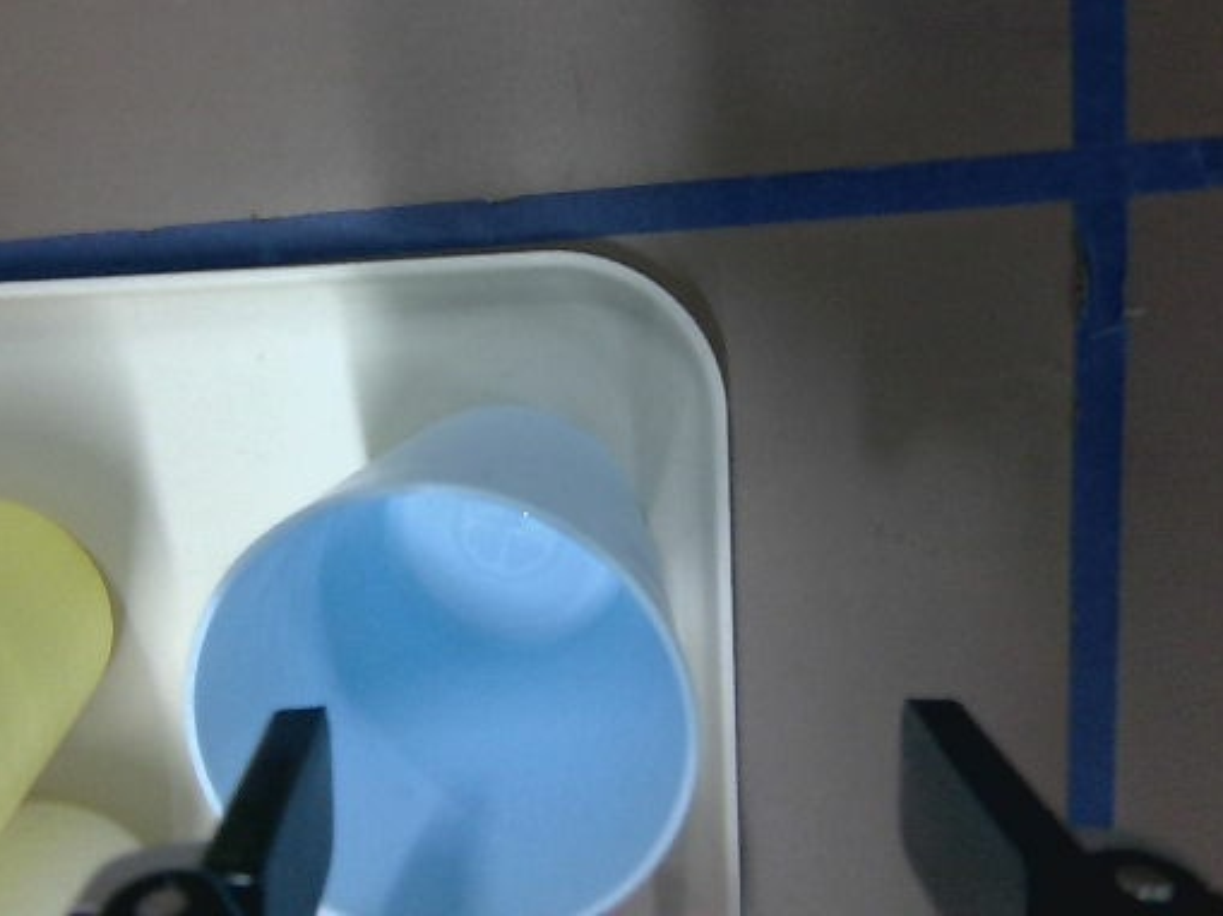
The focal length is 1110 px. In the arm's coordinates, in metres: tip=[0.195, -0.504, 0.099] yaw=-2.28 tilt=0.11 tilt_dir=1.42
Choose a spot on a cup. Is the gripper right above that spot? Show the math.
Cup: at (467, 604)
Spot straight below the gripper: (622, 535)
Gap right in the picture ~ -0.034 m
Gap up in the picture ~ -0.015 m
Picture right, in the arm's axes = (cos(yaw), sin(yaw)) = (cos(-2.28), sin(-2.28)) = (-0.651, -0.759)
Picture up, in the arm's axes = (-sin(yaw), cos(yaw)) = (0.759, -0.651)
Move = gap right * picture right + gap up * picture up = -0.034 * (-0.651, -0.759) + (-0.015) * (0.759, -0.651) = (0.011, 0.036) m
New position = tip + move = (0.195, -0.504) + (0.011, 0.036) = (0.206, -0.468) m
Length of the move = sqrt(0.011**2 + 0.036**2) = 0.038 m
Lined up (within 0.02 m)? 0.038 >= 0.02, so no
